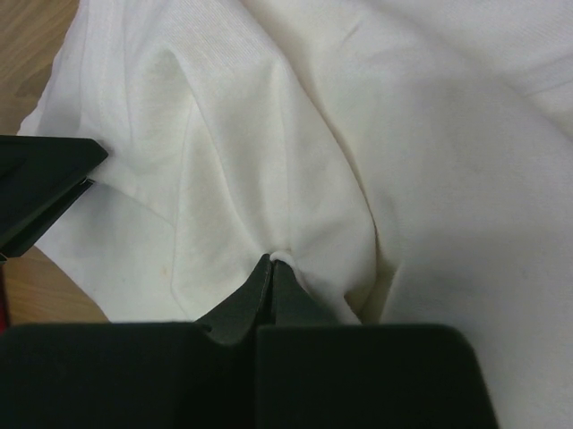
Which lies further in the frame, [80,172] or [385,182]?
[80,172]

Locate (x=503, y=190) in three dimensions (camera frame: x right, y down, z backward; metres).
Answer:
(0.061, -0.007, -0.098)

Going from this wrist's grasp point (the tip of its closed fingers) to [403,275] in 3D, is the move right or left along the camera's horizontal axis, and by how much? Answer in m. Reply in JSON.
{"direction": "right", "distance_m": 0.044}

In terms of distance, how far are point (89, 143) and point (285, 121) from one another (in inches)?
4.68

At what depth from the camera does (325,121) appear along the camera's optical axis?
12.9 centimetres

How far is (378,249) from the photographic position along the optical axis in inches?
4.82

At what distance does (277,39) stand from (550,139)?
0.322 ft

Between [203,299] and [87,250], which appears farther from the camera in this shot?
[87,250]

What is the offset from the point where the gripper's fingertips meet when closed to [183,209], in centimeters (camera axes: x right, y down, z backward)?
(-4.0, -2.3, -0.4)

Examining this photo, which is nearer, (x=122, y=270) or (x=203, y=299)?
(x=203, y=299)

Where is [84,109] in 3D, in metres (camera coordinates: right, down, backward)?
(-0.121, -0.063, -0.205)

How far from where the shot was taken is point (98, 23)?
189 mm

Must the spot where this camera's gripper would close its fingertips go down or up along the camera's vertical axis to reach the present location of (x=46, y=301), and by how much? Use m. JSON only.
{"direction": "down", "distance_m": 0.057}

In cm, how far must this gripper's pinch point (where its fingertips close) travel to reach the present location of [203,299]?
4.1

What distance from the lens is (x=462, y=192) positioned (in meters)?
0.103

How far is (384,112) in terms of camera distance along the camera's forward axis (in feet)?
0.370

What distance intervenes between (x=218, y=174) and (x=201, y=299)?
5.9 cm

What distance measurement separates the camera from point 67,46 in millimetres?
211

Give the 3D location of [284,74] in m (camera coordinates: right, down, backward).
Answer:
(-0.002, -0.051, -0.125)

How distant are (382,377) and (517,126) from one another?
9.4 cm

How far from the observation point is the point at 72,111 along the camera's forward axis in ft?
0.721

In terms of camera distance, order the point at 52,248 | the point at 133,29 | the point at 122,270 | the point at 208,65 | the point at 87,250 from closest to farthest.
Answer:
the point at 208,65 → the point at 133,29 → the point at 122,270 → the point at 87,250 → the point at 52,248

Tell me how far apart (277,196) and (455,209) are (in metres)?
0.062

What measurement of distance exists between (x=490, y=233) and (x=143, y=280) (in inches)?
7.12

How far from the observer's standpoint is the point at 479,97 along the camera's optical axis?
10.1 centimetres

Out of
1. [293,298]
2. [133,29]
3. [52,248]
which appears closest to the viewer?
[293,298]

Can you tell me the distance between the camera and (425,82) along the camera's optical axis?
0.346ft
